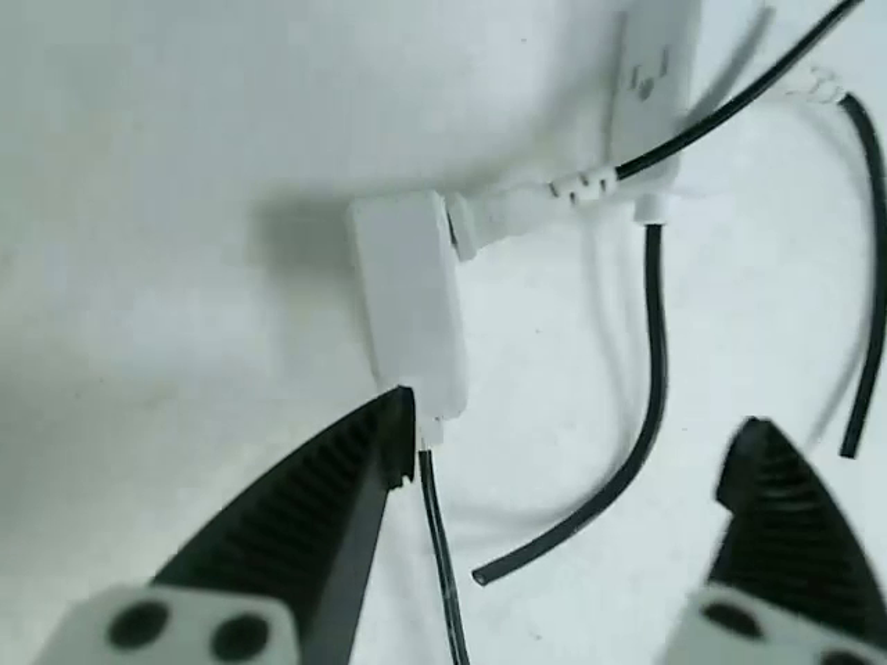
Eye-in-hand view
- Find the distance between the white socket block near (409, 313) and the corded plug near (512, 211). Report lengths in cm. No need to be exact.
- Around 4 cm.
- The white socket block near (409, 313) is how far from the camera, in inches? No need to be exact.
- 6 in from the camera.
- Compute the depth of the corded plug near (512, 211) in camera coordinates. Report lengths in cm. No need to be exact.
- Around 16 cm.
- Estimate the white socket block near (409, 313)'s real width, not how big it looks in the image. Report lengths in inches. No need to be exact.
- Around 1 in, I'd say.
